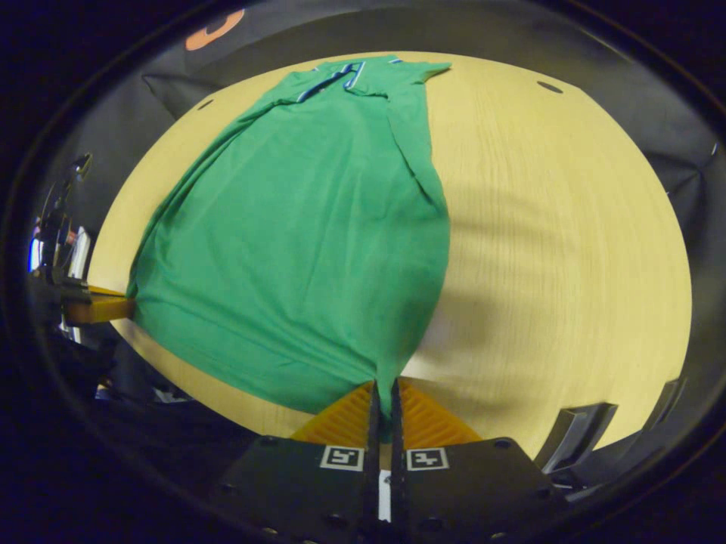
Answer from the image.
1. How far apart are the table located at 569,242 and the shirt located at 304,227 in real space, point to point (millimetres)? Answer in JSON.
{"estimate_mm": 197}
2. I'd like the distance from the camera to the point at 544,311. (in millimetres) Answer in JSON.
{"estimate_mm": 121}
3. What's the depth to the table located at 569,242 (millimetres)? Answer in JSON.
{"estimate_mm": 129}
4. distance from camera to the shirt located at 304,227 (millimetres)? Answer in JSON.
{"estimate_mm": 167}
5. How much distance separates the camera from the point at 356,97 (millimetres)? Answer in JSON.
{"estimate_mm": 222}
